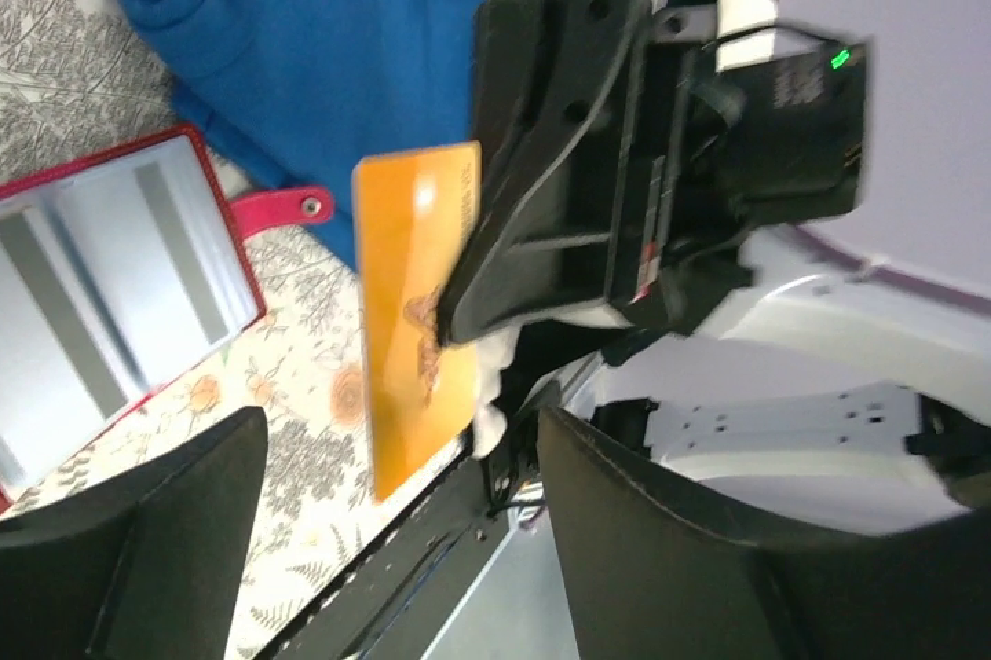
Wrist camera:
**Question:** which direction does the yellow card need to be dragged to reach the small red folding card holder at (64, 285), right or left?
**Answer:** Left.

**Question:** Judging by depth from the camera, is the small red folding card holder at (64, 285) closer or farther than the yellow card?
**Answer:** Farther.

